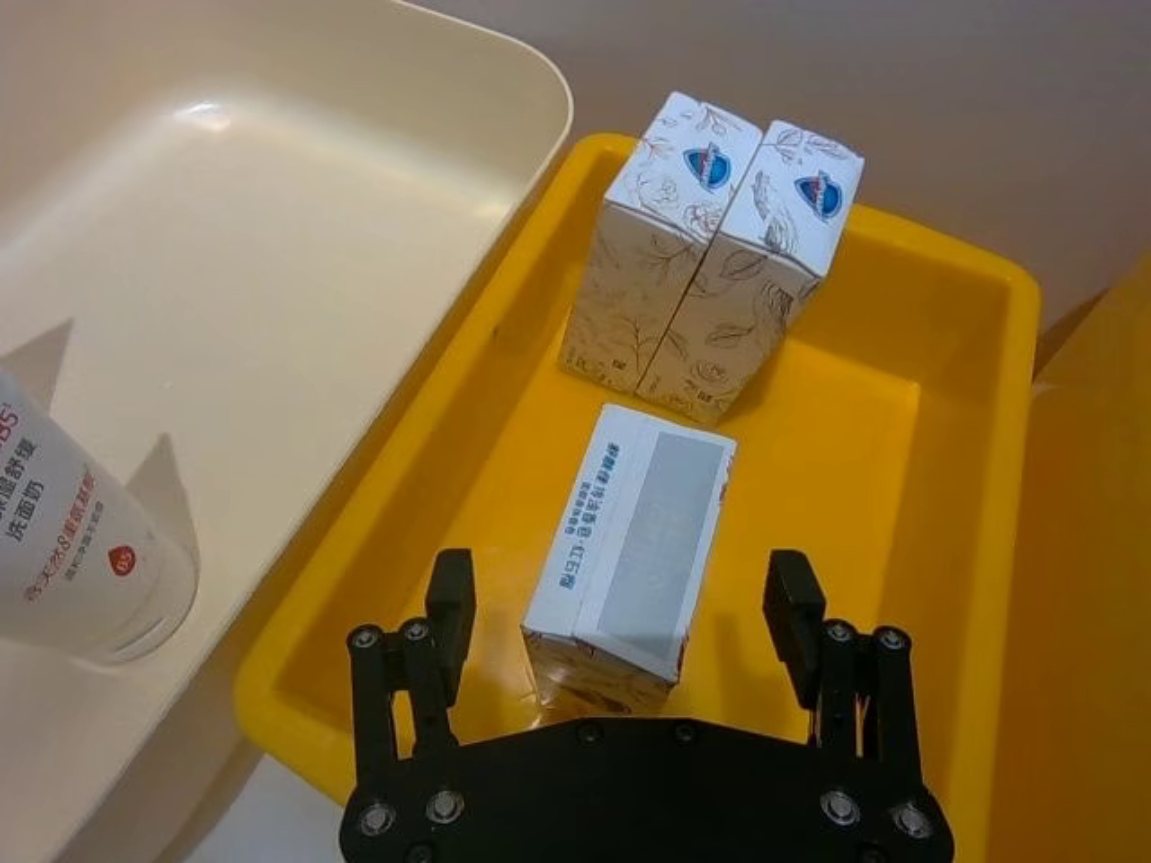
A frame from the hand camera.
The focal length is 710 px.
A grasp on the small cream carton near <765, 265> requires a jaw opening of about 3.3 cm.
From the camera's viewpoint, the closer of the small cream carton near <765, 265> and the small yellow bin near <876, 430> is the small cream carton.
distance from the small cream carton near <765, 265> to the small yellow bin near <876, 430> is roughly 12.2 cm
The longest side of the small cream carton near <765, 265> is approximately 11.0 cm.
